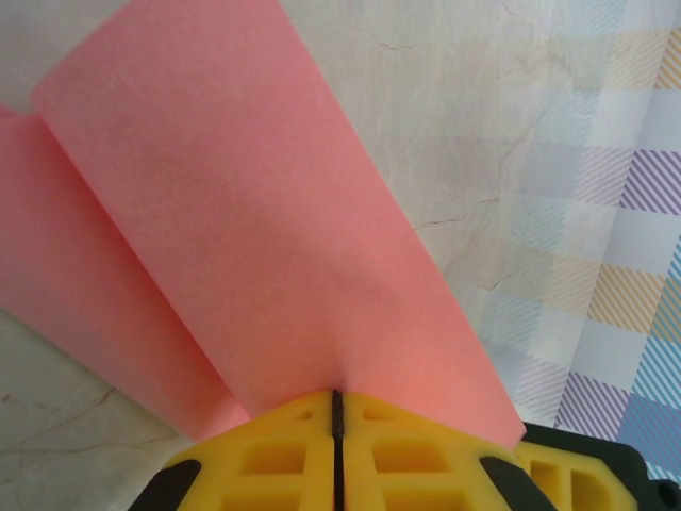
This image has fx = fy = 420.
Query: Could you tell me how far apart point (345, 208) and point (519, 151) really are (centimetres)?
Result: 17.3 cm
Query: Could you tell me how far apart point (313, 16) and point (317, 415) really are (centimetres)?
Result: 8.3 cm
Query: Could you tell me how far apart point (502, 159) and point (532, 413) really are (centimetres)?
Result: 34.9 cm
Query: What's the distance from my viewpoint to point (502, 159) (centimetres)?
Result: 19.7 cm
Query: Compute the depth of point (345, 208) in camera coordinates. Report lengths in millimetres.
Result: 74 mm
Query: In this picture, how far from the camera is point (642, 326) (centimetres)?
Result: 58.7 cm
